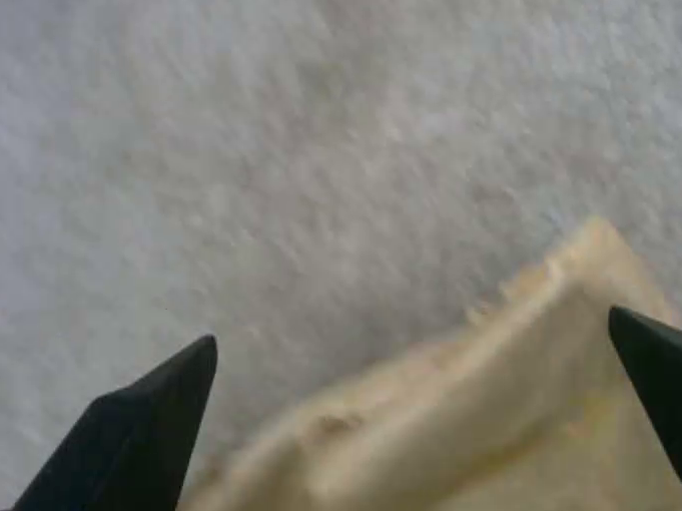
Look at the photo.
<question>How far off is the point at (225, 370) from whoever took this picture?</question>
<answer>22.4 cm</answer>
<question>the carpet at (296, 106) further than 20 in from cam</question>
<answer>no</answer>
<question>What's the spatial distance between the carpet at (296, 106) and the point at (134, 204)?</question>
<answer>9.8 cm</answer>
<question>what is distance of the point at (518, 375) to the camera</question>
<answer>14.5 cm</answer>
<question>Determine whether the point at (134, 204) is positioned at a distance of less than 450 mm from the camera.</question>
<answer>yes</answer>
